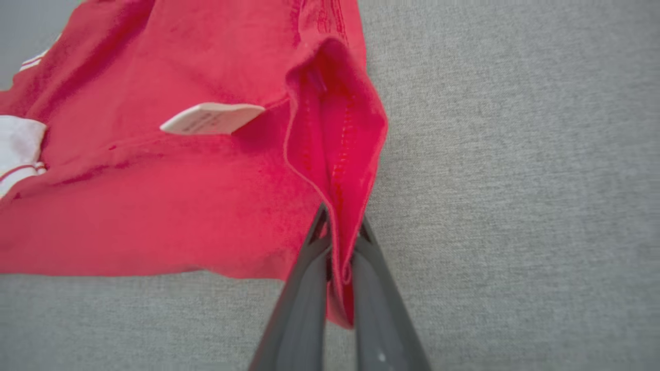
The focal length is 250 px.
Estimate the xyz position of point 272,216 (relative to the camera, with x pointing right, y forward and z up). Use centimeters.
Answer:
(-3.0, 13.5, -1.7)

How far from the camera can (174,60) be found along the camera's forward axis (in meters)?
0.19

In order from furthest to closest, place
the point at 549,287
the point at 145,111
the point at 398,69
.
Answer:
the point at 145,111, the point at 398,69, the point at 549,287

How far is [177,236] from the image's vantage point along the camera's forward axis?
5.81 inches

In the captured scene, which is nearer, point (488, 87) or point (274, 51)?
point (488, 87)

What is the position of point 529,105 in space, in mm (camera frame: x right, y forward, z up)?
(102, 126, 40)

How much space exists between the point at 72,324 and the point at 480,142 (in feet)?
0.88

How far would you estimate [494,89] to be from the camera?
0.13 metres

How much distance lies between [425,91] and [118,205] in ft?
0.66

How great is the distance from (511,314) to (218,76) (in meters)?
0.21

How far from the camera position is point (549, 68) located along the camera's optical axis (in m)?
0.13

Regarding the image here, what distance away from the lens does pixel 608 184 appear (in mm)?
109

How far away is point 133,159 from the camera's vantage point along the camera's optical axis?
0.17m

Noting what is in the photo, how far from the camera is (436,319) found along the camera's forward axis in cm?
11.0

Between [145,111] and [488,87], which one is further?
[145,111]

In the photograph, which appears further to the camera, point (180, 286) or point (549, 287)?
point (180, 286)

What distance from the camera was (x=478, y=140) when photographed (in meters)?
0.13

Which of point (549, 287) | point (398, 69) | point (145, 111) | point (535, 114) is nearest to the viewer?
point (549, 287)

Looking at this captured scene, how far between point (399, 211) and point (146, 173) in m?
0.16

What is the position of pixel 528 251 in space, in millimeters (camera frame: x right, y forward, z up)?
(87, 109, -29)

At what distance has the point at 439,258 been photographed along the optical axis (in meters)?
0.12

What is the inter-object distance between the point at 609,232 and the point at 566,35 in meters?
0.11

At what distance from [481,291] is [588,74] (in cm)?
12.5
